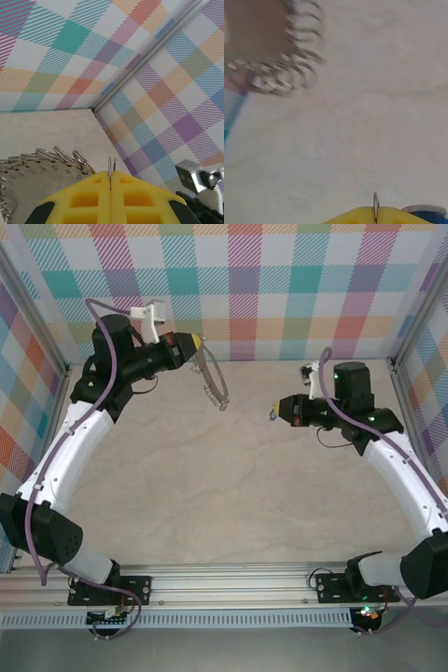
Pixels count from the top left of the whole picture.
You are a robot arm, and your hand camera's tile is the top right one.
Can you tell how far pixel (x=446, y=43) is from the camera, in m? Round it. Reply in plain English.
The range from the camera to pixel (x=446, y=43) is 0.45 m.
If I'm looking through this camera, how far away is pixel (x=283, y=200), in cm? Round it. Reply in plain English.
Pixel (x=283, y=200) lies at roughly 58 cm from the camera.
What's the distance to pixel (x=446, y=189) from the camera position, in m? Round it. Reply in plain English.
The camera sees pixel (x=446, y=189) at a depth of 0.39 m.
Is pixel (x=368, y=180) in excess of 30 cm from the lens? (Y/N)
Y
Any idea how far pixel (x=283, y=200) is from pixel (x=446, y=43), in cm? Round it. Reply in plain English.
The real-world distance between pixel (x=283, y=200) and pixel (x=446, y=43) is approximately 34 cm.
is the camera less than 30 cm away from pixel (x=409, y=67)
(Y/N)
N
